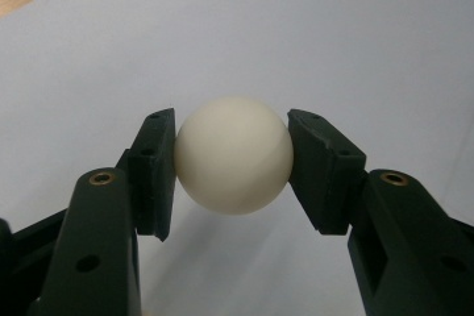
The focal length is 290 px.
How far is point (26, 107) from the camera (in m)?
0.166
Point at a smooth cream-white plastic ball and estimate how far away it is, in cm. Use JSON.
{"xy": [233, 145], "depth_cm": 8.9}
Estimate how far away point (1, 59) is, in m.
0.178
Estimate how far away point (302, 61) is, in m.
0.216
